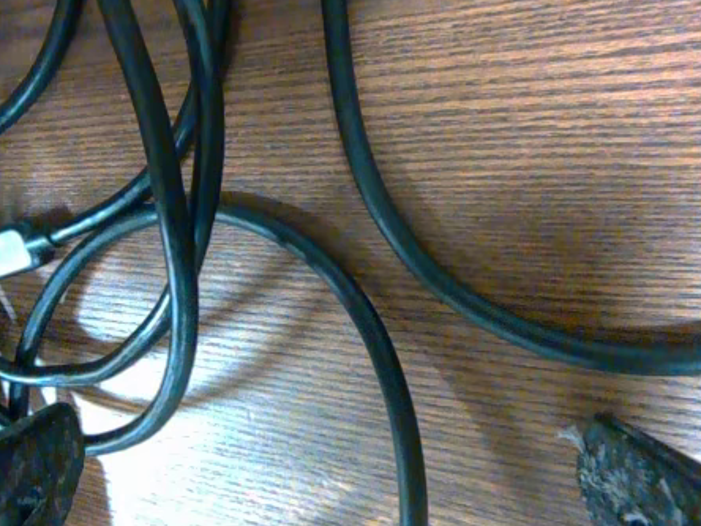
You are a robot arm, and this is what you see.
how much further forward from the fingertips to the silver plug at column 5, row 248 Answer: The silver plug at column 5, row 248 is 6.9 centimetres ahead.
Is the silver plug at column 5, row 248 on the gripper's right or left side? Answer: I'd say left.
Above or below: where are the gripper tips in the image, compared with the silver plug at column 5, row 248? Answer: The gripper tips appear below the silver plug at column 5, row 248 in the image.
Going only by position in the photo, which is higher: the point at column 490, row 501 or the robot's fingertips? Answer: In the photo, the robot's fingertips appear higher than the point at column 490, row 501.
